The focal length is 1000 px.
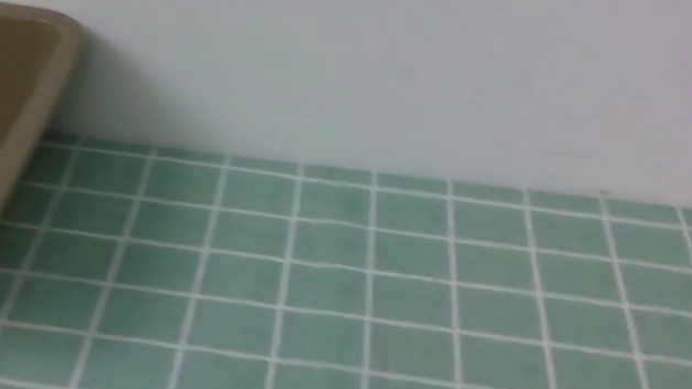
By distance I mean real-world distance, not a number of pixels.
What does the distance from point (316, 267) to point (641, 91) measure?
219mm

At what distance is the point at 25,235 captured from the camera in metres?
0.563

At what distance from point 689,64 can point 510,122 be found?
0.103 metres

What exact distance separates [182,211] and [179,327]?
0.099m

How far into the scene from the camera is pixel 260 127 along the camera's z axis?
2.099ft

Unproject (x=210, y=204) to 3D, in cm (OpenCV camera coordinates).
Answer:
(-8.3, 0.6, 60.8)

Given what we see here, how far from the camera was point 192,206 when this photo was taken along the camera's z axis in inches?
23.86

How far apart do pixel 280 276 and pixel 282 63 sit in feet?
0.436

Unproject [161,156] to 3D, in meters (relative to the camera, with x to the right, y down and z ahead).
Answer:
(-0.119, -0.025, 0.642)

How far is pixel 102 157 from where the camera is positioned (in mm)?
633

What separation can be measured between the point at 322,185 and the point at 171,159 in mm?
98

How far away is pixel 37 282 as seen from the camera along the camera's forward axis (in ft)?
1.753

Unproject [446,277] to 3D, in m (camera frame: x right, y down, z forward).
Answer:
(0.057, 0.048, 0.584)

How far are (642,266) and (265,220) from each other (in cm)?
22.4

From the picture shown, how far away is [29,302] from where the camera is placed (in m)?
0.523

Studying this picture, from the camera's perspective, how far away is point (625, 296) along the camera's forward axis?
59.2 cm

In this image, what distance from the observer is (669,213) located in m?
0.662

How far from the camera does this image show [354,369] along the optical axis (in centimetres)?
51.8
